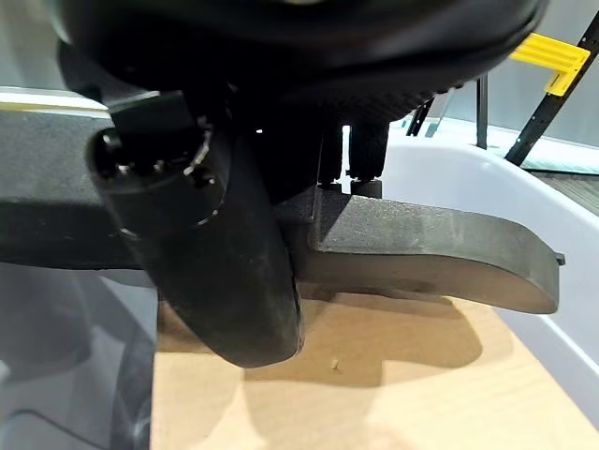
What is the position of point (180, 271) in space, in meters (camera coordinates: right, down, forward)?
(-0.027, 0.008, 0.064)

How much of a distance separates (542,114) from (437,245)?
0.80 meters

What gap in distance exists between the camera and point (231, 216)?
6.2 centimetres

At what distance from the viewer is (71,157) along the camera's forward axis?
0.07 meters

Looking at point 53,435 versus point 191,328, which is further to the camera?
point 53,435

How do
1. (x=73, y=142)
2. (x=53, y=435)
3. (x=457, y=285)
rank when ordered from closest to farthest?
(x=73, y=142)
(x=457, y=285)
(x=53, y=435)

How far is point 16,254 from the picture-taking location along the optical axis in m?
0.09

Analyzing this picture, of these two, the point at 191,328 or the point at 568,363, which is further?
the point at 568,363

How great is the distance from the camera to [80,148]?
73mm

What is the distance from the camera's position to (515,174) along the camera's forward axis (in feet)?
0.73

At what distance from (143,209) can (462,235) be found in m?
0.09

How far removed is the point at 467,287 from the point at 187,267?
0.10 meters

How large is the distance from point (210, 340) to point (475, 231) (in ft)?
0.31

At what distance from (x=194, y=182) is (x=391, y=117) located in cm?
5.6

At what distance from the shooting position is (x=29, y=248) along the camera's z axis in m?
0.09

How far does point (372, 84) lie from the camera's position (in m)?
0.06

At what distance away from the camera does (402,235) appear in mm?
90

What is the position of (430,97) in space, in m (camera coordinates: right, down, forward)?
(0.031, -0.032, 0.068)

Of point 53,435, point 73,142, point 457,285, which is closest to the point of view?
point 73,142

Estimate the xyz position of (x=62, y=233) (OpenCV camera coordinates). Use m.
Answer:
(-0.069, 0.000, 0.082)

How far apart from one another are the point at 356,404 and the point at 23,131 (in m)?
0.15

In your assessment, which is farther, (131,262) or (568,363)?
(568,363)

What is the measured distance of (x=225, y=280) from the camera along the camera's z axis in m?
0.07
